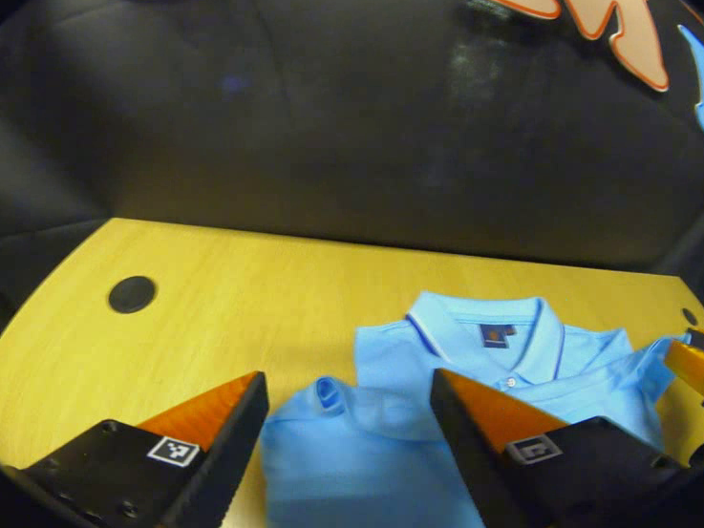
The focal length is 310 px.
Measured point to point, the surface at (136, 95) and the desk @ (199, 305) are 236 millimetres apart.
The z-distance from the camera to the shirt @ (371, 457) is 148 millimetres.
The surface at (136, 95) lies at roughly 194 millimetres from the camera.
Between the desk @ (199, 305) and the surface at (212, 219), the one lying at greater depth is the surface at (212, 219).
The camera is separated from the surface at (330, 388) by 182 millimetres.
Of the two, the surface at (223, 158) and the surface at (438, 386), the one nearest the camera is the surface at (438, 386).
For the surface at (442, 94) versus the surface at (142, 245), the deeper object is the surface at (142, 245).
